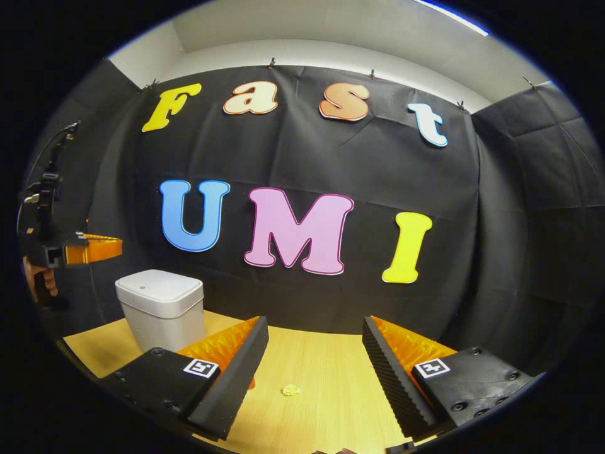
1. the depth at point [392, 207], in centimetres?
approx. 69.2 centimetres
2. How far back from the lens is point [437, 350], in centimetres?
approx. 7.1 centimetres
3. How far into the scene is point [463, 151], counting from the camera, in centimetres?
approx. 66.5 centimetres
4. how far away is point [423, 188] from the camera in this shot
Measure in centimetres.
approx. 68.4 centimetres
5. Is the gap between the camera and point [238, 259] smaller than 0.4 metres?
no
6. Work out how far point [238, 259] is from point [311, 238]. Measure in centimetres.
approx. 29.0 centimetres
